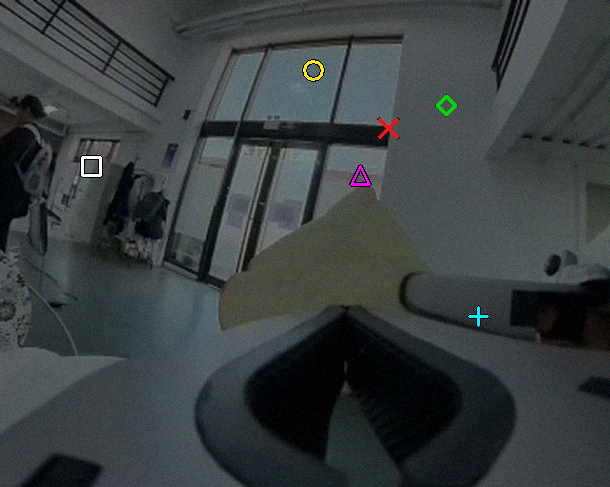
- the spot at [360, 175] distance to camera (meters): 3.3
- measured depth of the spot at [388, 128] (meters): 3.1
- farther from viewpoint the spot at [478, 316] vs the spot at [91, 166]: spot at [91, 166]
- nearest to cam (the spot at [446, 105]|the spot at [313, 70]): spot at [446, 105]
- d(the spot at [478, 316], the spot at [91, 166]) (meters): 5.9
